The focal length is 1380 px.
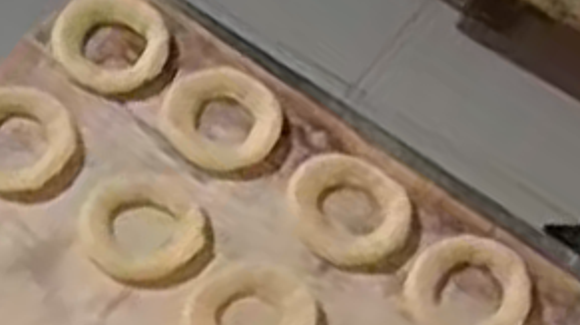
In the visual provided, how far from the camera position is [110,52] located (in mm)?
819

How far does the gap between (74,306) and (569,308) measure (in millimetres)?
265

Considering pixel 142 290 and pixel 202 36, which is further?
pixel 202 36

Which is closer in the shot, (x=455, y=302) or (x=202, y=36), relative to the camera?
(x=455, y=302)

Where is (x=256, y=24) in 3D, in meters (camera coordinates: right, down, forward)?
(-0.053, -0.216, 2.164)

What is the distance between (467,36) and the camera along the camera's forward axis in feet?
6.983

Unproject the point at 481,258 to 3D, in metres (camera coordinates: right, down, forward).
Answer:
(0.105, 0.052, 0.760)

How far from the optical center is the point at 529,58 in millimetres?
2069

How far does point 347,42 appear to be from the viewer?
2135 millimetres

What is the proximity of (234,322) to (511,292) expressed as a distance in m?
0.151

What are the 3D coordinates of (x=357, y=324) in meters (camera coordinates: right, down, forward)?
(0.036, 0.085, 0.734)

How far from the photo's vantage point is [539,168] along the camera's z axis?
84.58 inches

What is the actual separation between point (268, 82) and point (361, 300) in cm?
14.7

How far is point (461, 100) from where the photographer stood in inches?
84.66

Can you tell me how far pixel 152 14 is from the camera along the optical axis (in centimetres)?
82.9

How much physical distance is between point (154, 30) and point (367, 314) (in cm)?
21.9

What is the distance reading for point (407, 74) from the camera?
84.51 inches

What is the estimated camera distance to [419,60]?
214.3 cm

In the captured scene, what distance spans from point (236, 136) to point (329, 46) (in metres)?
1.371

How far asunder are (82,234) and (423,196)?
0.191m
